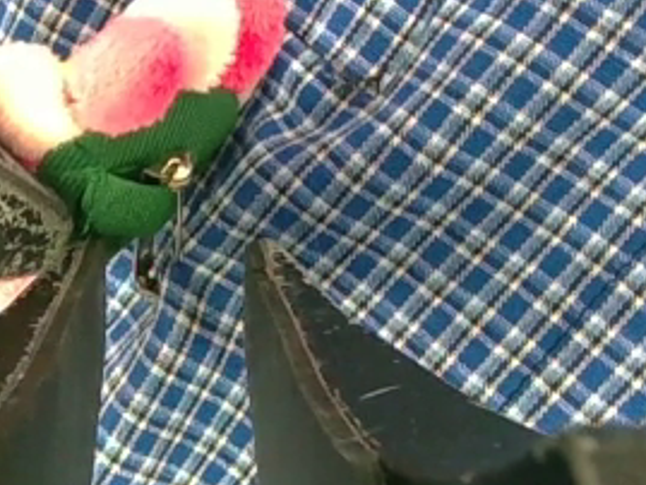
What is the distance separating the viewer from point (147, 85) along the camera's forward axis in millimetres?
107

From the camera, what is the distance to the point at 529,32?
132mm

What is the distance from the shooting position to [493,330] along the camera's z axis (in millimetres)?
141

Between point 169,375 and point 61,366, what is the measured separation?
0.050 metres

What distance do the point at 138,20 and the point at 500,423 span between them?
2.42 inches

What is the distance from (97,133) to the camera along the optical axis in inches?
4.33

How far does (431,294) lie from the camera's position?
0.141 metres

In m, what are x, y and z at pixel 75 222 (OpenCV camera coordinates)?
(-0.033, -0.003, 0.123)

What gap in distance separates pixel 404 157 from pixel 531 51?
23mm

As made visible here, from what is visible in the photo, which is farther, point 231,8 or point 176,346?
point 176,346

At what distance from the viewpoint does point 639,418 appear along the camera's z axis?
139 mm

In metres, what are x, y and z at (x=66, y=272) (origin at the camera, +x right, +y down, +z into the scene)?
(-0.034, 0.004, 0.123)

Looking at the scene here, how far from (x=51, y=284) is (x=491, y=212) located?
0.062 meters

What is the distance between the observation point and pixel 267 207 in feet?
0.464

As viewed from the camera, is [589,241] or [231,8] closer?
[231,8]

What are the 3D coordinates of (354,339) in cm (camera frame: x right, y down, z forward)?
(0.3, 1.0, 10.4)

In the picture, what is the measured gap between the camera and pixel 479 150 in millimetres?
135

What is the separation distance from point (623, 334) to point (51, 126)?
0.083 m

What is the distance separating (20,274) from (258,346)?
3.5cm

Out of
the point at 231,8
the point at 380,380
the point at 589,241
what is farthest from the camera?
the point at 589,241

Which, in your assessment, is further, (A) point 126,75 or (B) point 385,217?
(B) point 385,217

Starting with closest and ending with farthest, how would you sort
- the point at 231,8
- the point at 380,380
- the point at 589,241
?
the point at 380,380, the point at 231,8, the point at 589,241

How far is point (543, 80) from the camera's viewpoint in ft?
0.433
